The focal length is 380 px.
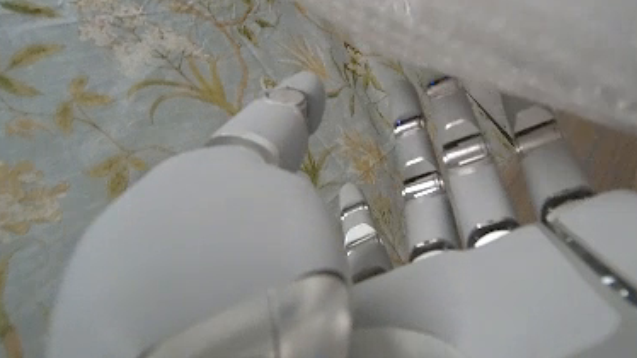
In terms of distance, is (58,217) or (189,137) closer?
(58,217)

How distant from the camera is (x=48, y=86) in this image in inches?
16.86

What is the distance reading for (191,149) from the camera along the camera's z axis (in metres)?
0.47

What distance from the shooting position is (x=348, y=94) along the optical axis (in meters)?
0.68

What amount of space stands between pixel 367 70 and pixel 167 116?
0.40m

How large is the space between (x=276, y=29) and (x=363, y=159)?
0.831 feet

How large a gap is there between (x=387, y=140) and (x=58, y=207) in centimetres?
46.3

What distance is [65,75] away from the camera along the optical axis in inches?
17.35

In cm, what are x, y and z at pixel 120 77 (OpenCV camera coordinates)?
(-21.8, -10.7, 46.9)

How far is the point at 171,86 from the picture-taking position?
49.7cm

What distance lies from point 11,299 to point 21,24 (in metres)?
0.27

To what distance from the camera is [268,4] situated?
68.2cm

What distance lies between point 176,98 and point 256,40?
185 mm

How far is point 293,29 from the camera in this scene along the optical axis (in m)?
0.68

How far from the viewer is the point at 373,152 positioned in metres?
0.64

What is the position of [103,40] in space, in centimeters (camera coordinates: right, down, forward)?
(-24.5, -15.0, 48.4)

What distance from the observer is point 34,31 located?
45.2 cm

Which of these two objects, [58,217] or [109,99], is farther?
[109,99]

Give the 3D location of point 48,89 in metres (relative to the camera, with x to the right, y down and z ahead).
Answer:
(-0.264, -0.084, 0.427)

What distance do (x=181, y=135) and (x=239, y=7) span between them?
0.875ft
